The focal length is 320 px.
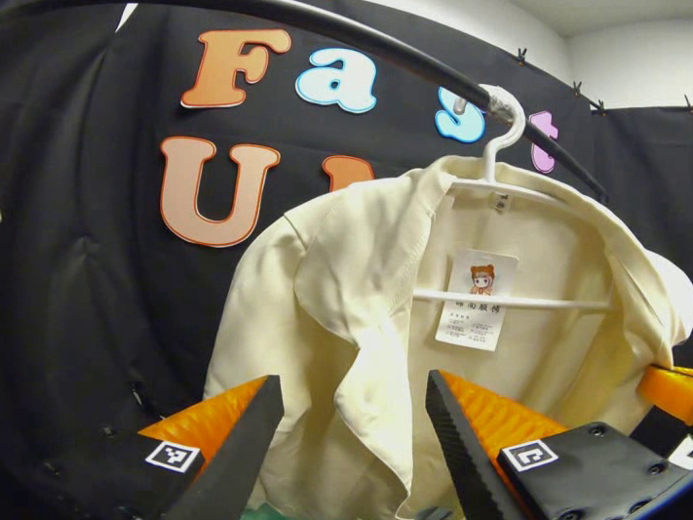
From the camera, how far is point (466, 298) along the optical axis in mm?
218

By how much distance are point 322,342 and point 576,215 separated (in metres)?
0.228

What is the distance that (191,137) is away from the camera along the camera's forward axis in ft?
2.237

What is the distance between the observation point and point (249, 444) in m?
0.094

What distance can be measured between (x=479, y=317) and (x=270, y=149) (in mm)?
688

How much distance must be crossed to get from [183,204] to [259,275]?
63.0cm

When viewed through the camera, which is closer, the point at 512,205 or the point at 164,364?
the point at 512,205

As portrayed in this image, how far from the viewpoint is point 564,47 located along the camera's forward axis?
89.4 cm

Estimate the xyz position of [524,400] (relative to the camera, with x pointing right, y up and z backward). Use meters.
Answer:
(0.154, -0.145, -0.216)

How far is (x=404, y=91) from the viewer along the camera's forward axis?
0.772 meters

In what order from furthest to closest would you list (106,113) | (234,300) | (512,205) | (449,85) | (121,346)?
1. (121,346)
2. (106,113)
3. (234,300)
4. (512,205)
5. (449,85)

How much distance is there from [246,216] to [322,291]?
61.0 centimetres

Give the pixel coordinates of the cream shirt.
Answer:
(356,341)

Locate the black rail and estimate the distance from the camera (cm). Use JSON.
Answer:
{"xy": [279, 8], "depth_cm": 10.6}

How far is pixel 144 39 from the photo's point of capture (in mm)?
563

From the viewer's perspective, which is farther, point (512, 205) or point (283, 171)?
point (283, 171)

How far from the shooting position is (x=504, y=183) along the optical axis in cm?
19.9

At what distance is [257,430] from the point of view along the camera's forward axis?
0.355 feet

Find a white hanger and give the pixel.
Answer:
(490, 159)

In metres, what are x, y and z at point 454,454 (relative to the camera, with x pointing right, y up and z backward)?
(0.037, -0.080, -0.086)
